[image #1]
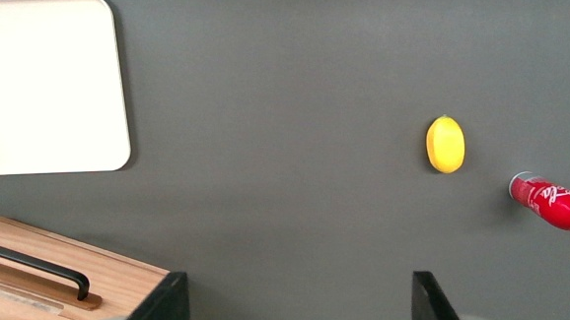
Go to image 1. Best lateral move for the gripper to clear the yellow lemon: left.
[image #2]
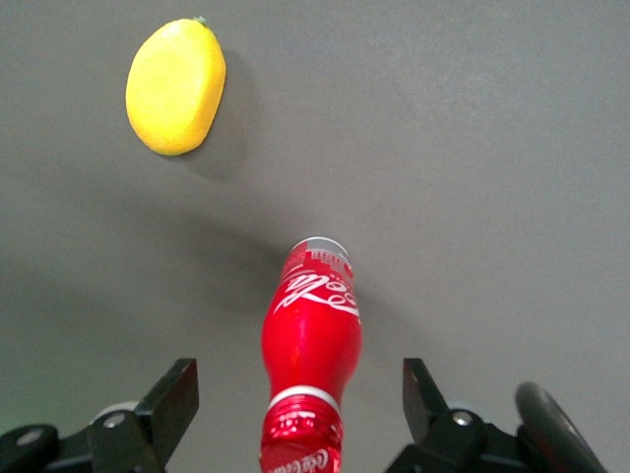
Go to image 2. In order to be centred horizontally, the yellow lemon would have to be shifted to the right.
